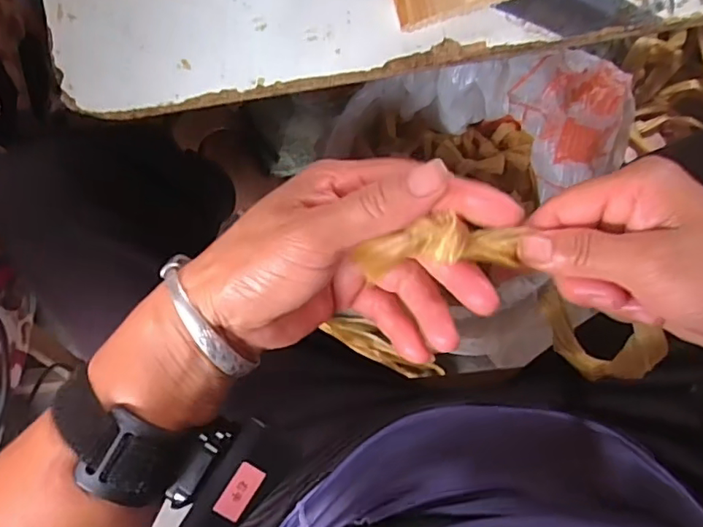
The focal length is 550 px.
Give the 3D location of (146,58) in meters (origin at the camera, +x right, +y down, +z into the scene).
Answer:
(-0.121, -0.121, 0.323)

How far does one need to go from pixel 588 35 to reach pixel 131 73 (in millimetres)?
259

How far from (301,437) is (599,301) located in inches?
9.91

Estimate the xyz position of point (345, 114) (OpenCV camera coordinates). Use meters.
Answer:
(-0.006, -0.150, 0.555)

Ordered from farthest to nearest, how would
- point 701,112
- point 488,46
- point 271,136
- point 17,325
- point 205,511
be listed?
point 701,112 → point 271,136 → point 17,325 → point 488,46 → point 205,511

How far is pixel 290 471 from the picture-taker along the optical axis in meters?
0.405

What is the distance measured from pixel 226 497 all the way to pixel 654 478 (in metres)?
0.254

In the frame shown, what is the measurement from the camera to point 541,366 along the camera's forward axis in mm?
455

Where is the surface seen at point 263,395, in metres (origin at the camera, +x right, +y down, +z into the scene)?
(-0.069, 0.103, 0.426)

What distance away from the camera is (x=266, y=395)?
42.7 cm

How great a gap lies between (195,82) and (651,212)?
25.0cm

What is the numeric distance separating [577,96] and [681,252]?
364 millimetres

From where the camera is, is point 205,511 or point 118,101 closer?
point 205,511

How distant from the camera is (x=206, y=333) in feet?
0.749

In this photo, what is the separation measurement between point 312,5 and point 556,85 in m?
0.298

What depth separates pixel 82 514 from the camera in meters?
0.222

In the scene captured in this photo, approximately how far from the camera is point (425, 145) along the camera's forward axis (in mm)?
614

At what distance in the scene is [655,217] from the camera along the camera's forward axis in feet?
0.782

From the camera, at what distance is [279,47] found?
31.4cm

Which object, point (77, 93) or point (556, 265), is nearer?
point (556, 265)

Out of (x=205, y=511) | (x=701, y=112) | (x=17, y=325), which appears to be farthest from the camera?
(x=701, y=112)

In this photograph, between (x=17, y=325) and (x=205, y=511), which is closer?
(x=205, y=511)

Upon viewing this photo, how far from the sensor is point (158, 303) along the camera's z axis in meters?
0.230
